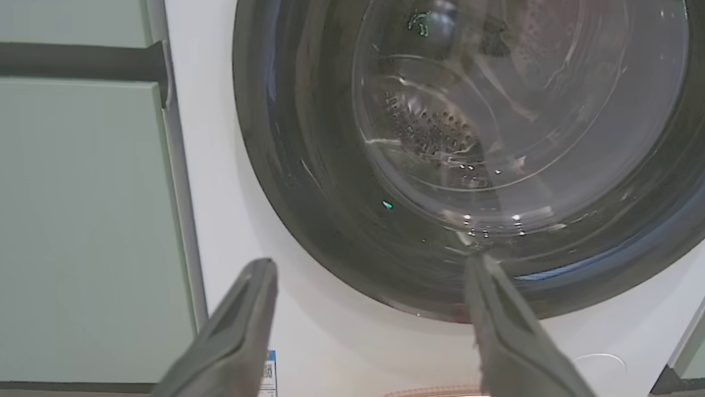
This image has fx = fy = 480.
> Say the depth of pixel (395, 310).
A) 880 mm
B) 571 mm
B) 571 mm
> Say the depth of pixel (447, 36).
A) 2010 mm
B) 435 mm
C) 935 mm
B) 435 mm
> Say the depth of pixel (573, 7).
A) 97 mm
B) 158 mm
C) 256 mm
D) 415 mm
D) 415 mm
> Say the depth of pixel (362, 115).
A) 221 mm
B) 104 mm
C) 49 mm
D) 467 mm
D) 467 mm
